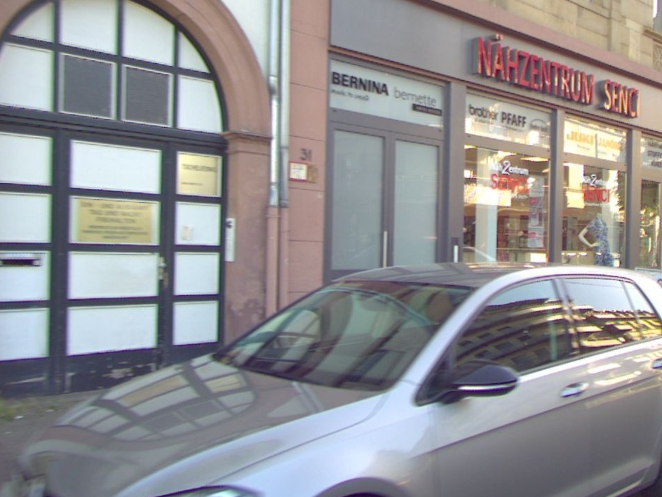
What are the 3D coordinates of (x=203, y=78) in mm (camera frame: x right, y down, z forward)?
(-1305, -1698, 7282)

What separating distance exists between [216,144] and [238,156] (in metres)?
0.25

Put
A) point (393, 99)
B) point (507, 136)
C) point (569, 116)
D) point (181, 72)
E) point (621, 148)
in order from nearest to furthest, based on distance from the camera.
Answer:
point (181, 72) < point (393, 99) < point (507, 136) < point (569, 116) < point (621, 148)

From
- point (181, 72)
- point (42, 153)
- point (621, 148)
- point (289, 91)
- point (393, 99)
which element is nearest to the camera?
point (42, 153)

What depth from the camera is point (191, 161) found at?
7.18m

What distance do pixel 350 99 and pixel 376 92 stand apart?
45 cm

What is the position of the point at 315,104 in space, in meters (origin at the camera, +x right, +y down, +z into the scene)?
(-0.16, -1.55, 7.79)

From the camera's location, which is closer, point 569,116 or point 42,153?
point 42,153

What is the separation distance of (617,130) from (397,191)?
18.3 feet

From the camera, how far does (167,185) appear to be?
6.97 meters

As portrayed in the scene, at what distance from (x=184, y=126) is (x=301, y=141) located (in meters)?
1.30

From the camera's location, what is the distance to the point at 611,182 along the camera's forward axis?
1247cm

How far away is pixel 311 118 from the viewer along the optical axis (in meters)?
7.77

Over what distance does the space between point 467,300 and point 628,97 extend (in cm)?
1005

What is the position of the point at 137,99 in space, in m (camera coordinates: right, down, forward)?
(-1.86, -1.38, 6.82)

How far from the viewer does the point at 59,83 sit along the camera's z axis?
6.37 metres

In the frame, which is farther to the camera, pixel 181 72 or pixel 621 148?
pixel 621 148

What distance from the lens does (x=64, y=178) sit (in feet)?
20.9

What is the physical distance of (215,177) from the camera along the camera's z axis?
7.35 metres

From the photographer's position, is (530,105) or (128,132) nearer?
(128,132)

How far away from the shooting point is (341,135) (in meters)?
8.11

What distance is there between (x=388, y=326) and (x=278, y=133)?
3495 millimetres

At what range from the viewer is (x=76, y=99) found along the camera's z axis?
21.4 ft
